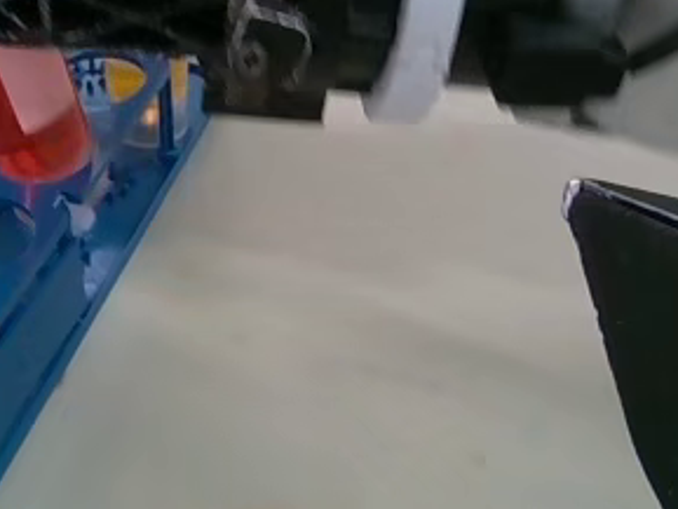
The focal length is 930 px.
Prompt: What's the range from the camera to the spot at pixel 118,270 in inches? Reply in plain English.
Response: From the viewpoint of this photo, the spot at pixel 118,270 is 10.6 inches away.

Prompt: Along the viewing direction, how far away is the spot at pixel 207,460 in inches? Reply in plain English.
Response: Relative to the camera, the spot at pixel 207,460 sits at a depth of 9.2 inches.

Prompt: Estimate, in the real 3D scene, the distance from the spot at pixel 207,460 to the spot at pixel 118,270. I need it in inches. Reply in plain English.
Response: A string stretched from the spot at pixel 207,460 to the spot at pixel 118,270 would measure 2.7 inches.

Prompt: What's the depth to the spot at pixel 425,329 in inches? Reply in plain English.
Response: The spot at pixel 425,329 has a depth from the camera of 10.5 inches.

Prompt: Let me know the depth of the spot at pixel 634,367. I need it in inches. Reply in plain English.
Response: The spot at pixel 634,367 is at a depth of 3.8 inches.

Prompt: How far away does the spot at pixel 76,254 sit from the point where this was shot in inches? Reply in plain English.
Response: From where the picture was taken, the spot at pixel 76,254 is about 9.3 inches away.

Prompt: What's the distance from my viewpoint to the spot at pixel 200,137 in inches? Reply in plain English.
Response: The spot at pixel 200,137 sits 12.4 inches from the camera.

